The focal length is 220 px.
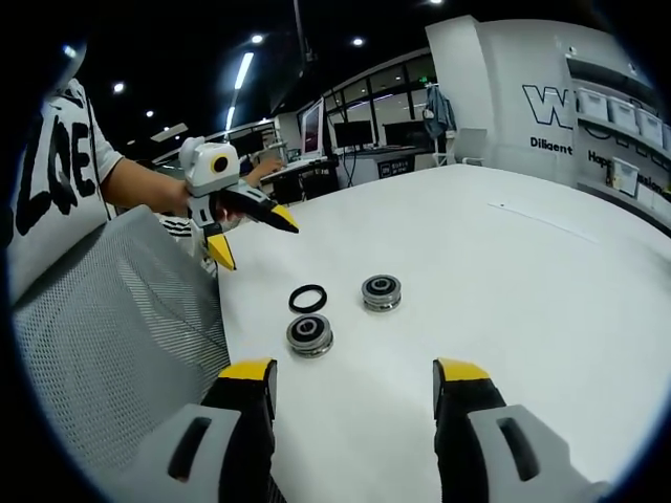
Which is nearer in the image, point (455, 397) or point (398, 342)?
point (455, 397)

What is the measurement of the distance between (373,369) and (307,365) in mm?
58

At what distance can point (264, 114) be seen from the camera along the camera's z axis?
12.738 ft

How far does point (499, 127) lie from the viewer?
1456 millimetres

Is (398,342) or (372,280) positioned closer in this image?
(398,342)

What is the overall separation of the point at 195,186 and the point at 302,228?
0.268m

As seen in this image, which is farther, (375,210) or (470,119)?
(470,119)

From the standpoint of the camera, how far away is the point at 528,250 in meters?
0.256

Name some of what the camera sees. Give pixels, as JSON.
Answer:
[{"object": "ring", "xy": [293, 300]}]

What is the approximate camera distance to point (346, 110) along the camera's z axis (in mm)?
3720

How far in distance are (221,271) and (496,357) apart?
42.5cm

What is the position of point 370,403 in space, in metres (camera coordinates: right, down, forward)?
(0.019, 0.108, 0.137)

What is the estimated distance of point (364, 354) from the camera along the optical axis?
0.180m

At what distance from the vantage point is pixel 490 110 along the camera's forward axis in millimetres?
1443

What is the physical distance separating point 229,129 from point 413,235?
5090 millimetres

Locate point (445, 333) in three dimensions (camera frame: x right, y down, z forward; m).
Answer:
(0.091, 0.070, 0.180)

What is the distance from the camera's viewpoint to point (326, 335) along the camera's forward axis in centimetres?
18.8

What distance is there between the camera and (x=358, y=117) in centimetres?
361.7
